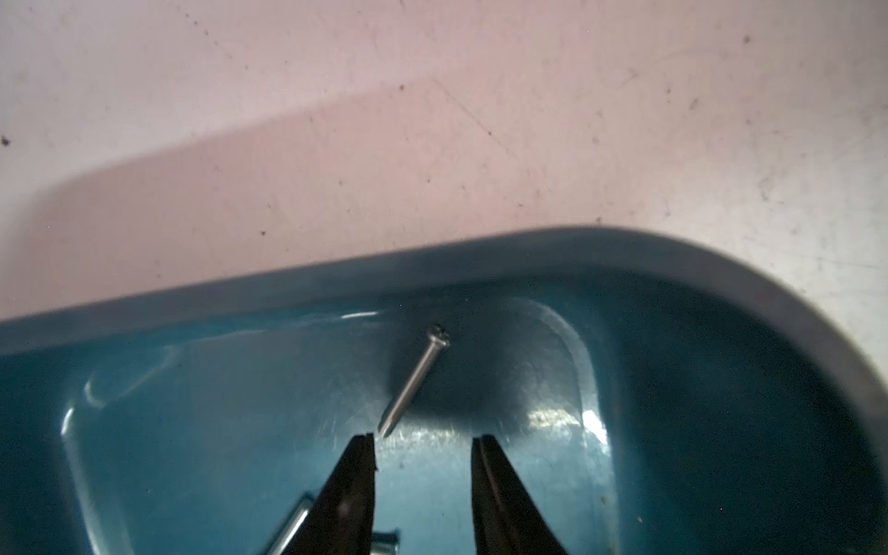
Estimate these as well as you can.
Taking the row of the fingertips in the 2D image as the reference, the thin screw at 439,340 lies above it.
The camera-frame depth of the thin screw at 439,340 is 11 centimetres.
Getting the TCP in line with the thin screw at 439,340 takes 0 centimetres to the right and 2 centimetres up.
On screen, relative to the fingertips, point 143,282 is higher.
